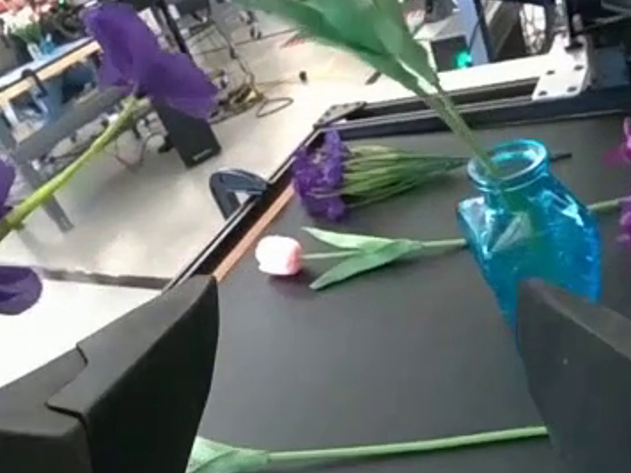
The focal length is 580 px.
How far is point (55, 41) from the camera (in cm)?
392.9
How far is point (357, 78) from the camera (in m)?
3.959
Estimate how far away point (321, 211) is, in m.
0.633
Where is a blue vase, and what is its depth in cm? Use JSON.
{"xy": [527, 225], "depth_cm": 33.4}
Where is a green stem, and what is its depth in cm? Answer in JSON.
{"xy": [523, 433], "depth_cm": 32.5}
